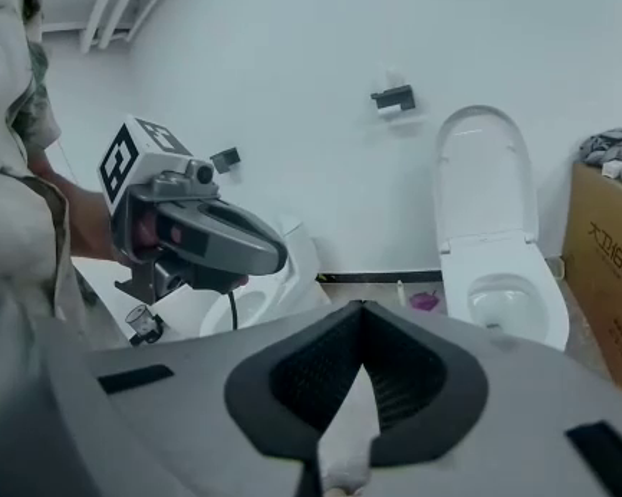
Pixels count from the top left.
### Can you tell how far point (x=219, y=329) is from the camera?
1091 millimeters

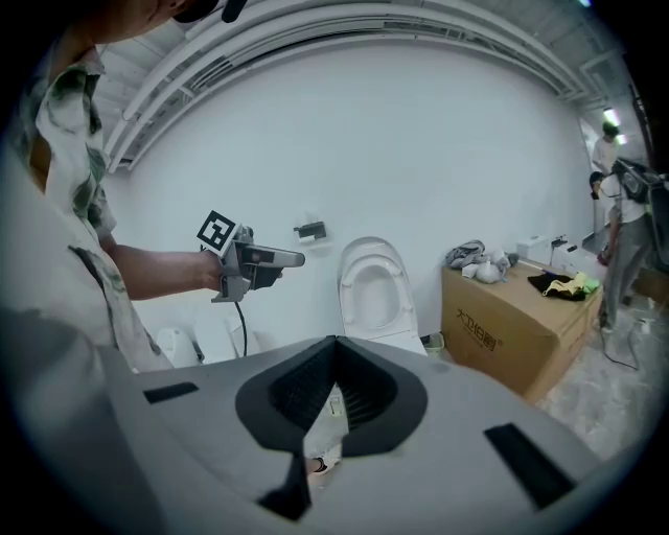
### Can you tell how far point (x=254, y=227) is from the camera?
1012 millimeters

